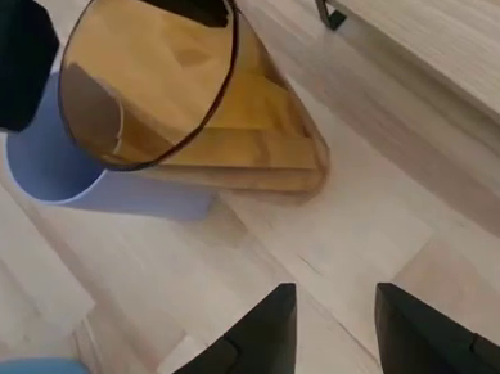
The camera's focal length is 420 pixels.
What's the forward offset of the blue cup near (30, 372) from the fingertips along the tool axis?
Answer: ~0.144 m.
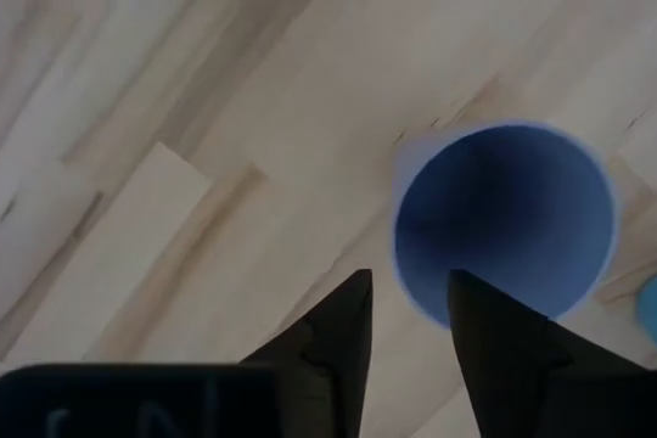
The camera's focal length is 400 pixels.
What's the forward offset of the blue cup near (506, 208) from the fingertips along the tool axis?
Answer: ~0.110 m.
